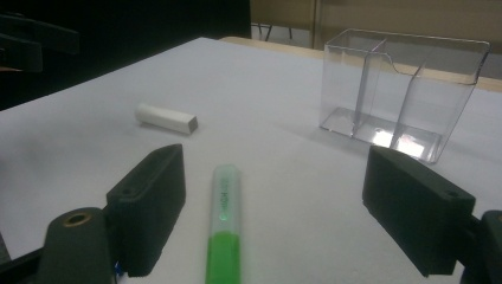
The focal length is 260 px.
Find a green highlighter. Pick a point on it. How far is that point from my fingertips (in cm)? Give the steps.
Where the fingertips would meet: at (271, 157), depth ~ 11.2 cm
Green highlighter: at (225, 227), depth ~ 20.2 cm
Ahead = object depth - fingertip depth = 20.2 - 11.2 = 9.0 cm
Right of the fingertips ~ -2.9 cm
Down from the fingertips ~ 6.1 cm
Straight-line distance = sqrt(ahead**2 + right**2 + down**2) = sqrt(9.0**2 + (-2.9)**2 + 6.1**2) = 11.3 cm
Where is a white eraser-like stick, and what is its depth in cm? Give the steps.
Position in the image: (166, 118)
Opposite edges: (164, 128), (168, 109)
Size in pixels = sqrt((168 - 164)**2 + (128 - 109)**2) = 19 px
Actual size ~ 2.5 cm
Distance from the camera = focal length * actual size / size in pixels = 260 * 2.5 / 19 = 34.2 cm
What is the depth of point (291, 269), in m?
0.184
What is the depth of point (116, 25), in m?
0.893
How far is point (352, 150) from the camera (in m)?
0.278
